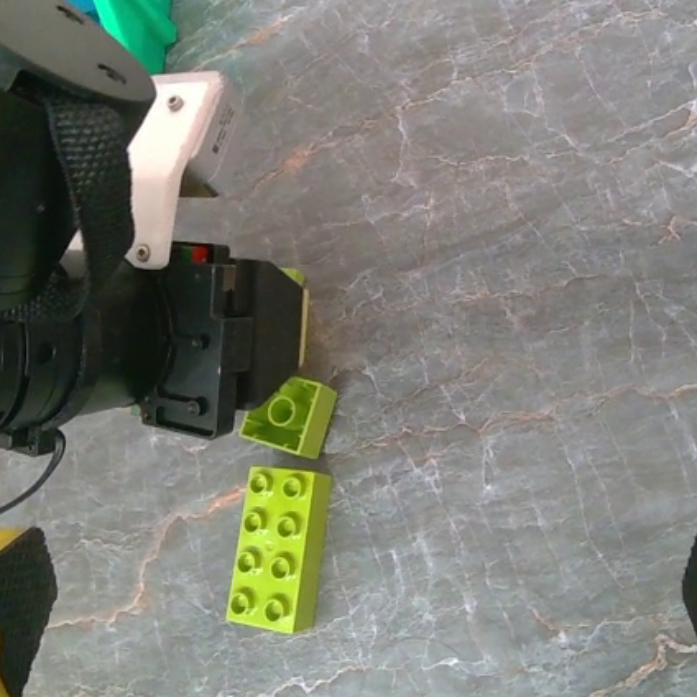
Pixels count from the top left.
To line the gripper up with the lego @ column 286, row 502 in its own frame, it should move 3.3 cm left and 11.6 cm down.
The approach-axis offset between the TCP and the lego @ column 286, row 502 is 14.1 cm.
